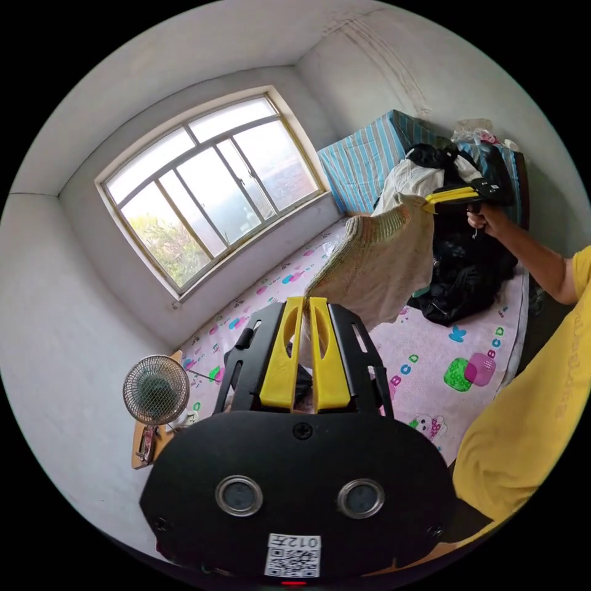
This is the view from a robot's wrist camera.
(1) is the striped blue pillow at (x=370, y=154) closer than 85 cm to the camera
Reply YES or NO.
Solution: NO.
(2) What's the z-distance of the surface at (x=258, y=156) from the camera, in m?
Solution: It's about 1.756 m away.
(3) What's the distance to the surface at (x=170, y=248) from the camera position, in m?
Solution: It's about 1.656 m away.
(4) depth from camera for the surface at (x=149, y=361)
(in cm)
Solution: It's about 49.2 cm away.
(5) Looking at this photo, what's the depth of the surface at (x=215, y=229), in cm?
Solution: Estimated at 185.2 cm.
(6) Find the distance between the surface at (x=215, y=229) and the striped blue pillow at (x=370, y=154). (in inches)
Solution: Estimated: 74.9 in.
